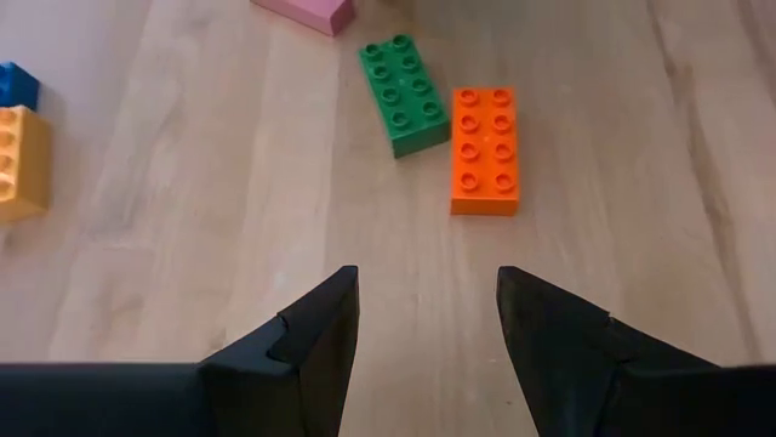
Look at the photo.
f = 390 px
the green block seen at (404, 94) measured width (mm)	31
depth of the orange block seen at (486, 148) (mm)	190
distance from the orange block seen at (486, 148) to the green block seen at (404, 94) (mm)	53
the orange block seen at (486, 148) estimated length (mm)	66
required jaw opening for the orange block seen at (486, 148) (mm)	30
